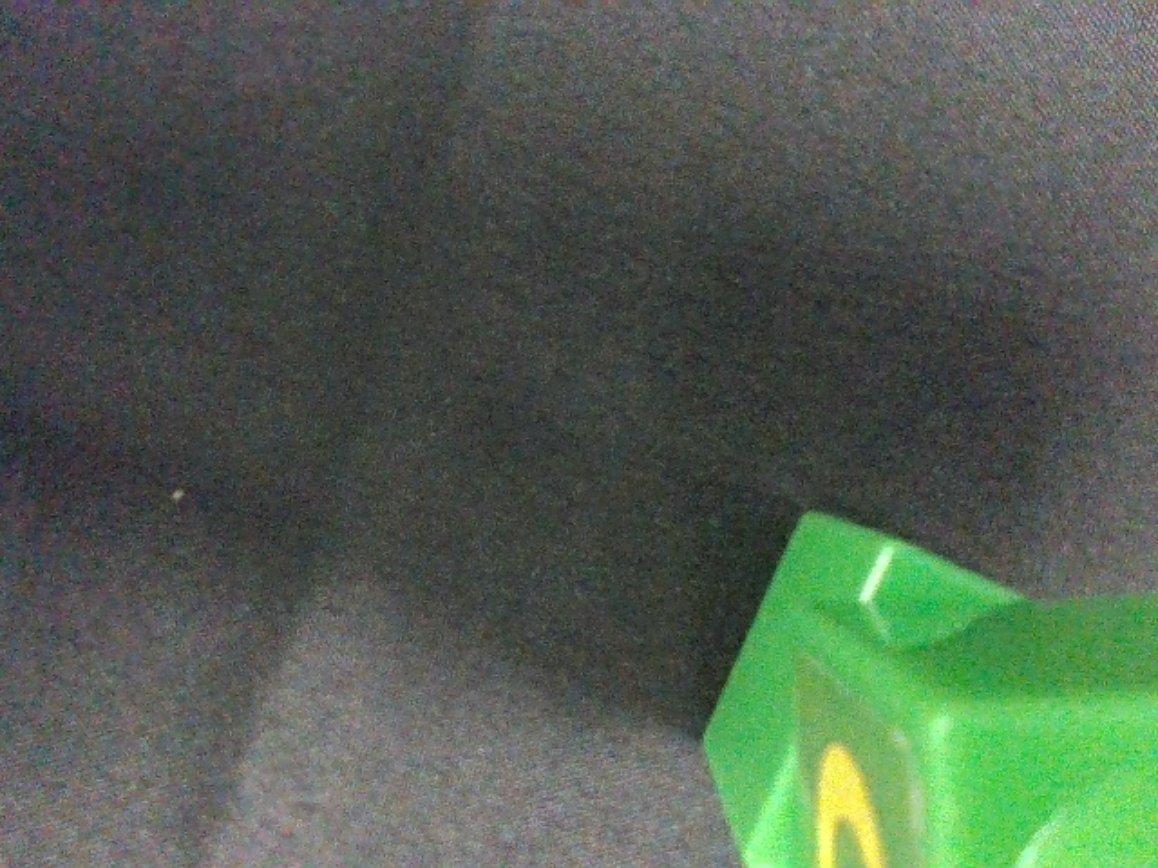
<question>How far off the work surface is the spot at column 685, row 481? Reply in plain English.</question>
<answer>The spot at column 685, row 481 is 0.000 m above the work surface.</answer>
